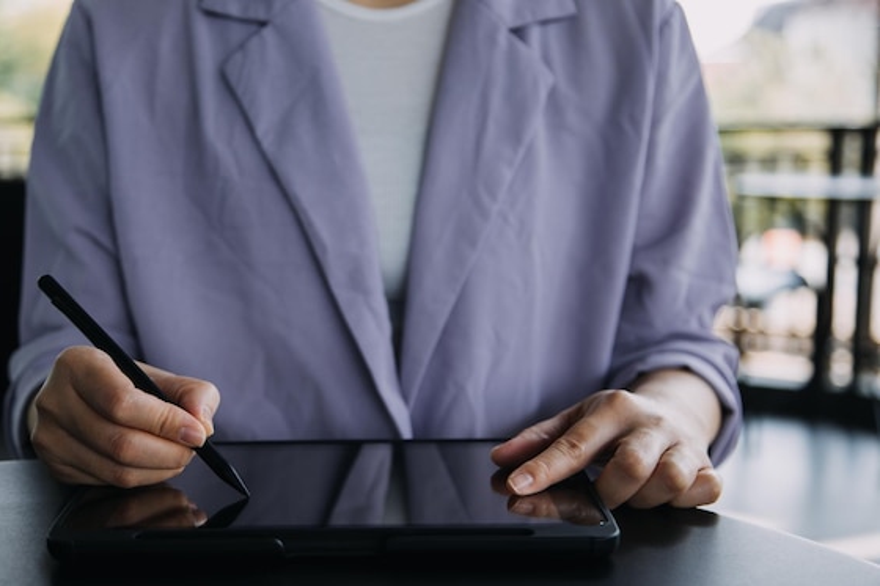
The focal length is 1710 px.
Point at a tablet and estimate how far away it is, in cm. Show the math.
Pixel: (340, 506)
Opposite edges: (62, 511), (604, 506)
Size in the image = sqrt((604 - 62)**2 + (511 - 506)**2) = 542 px
True size ~ 23.7 cm
Depth = focal length * true size / size in the image = 1710 * 23.7 / 542 = 74.8 cm
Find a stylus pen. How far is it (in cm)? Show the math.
Pixel: (131, 371)
Opposite edges: (41, 277), (250, 495)
Size in the image = sqrt((250 - 41)**2 + (495 - 277)**2) = 302 px
True size ~ 14.0 cm
Depth = focal length * true size / size in the image = 1710 * 14.0 / 302 = 79.3 cm
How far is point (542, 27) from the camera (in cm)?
103.5
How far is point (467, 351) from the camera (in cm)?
101.4
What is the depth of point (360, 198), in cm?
100.3
